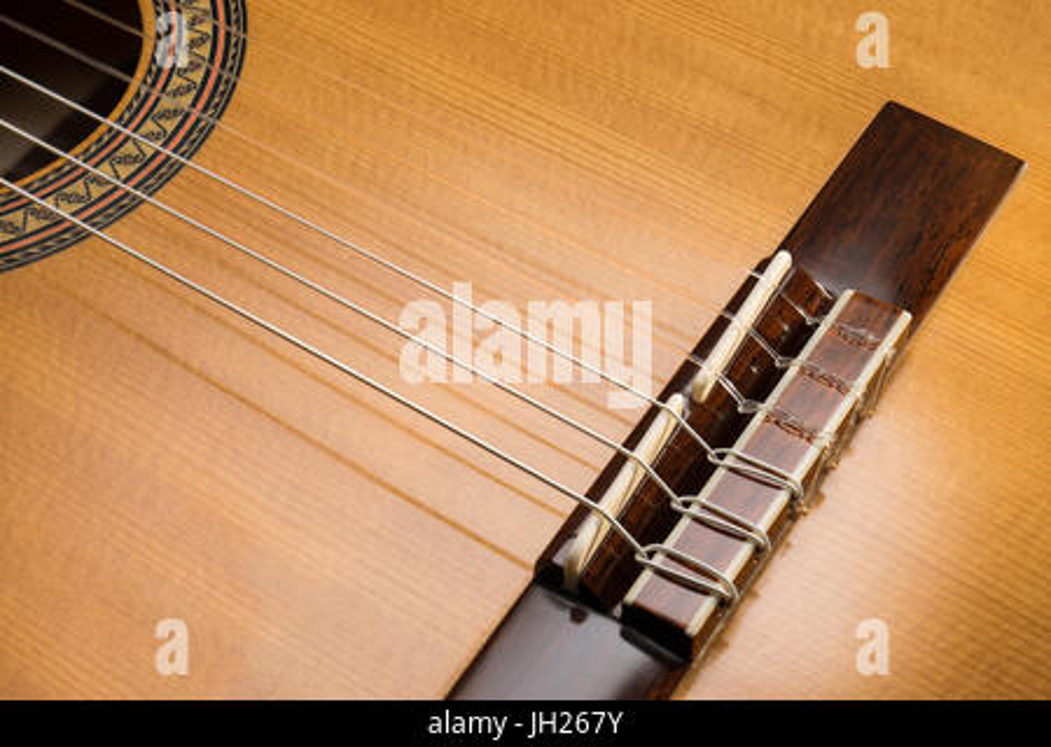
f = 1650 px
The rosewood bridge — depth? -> 0.348 m
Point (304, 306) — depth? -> 0.376 m
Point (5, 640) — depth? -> 0.344 m
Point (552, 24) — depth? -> 0.418 m
